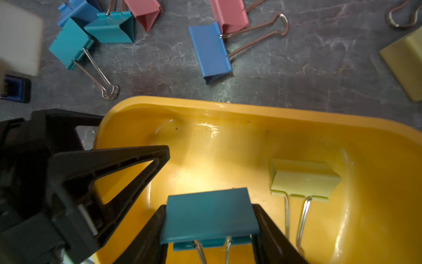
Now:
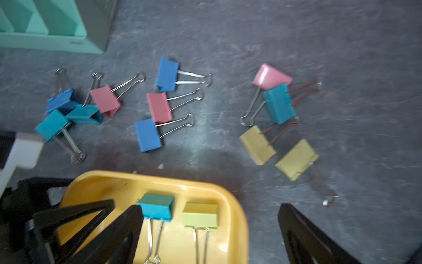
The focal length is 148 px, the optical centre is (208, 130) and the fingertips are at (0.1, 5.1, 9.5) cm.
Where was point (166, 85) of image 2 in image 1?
out of view
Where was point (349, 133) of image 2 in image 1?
out of view
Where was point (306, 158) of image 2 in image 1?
out of view
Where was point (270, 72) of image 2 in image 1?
out of view
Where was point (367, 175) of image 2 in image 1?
out of view
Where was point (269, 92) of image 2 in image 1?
out of view
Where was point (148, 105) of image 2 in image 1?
[206, 3]
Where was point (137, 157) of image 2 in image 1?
[190, 91]
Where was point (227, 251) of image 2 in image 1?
[343, 234]
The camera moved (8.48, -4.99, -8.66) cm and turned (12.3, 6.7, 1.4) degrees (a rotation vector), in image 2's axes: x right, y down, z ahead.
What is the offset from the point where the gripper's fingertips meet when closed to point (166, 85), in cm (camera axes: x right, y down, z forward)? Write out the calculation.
Match in image 1: out of view, so can't triangulate
Depth by eye: about 26.6 cm
Right of the camera: about -7.4 cm
Down from the camera: about -7.6 cm
Offset = (right, down, depth) - fingertips = (-7.4, -7.6, 26.6) - (0.1, 5.1, 9.5) = (-7.5, -12.7, 17.1) cm
Between the fingers? no
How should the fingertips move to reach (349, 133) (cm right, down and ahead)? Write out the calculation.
Match in image 1: out of view, so can't triangulate
Depth by eye: about 23.2 cm
Right of the camera = (x - centre x) * depth / focal length = (349 - 208) * 23.2 / 148 = 22.1 cm
Down from the camera = (y - centre y) * depth / focal length = (133 - 130) * 23.2 / 148 = 0.5 cm
Offset = (right, down, depth) - fingertips = (22.1, 0.5, 23.2) - (0.1, 5.1, 9.5) = (22.0, -4.6, 13.7) cm
Between the fingers? no
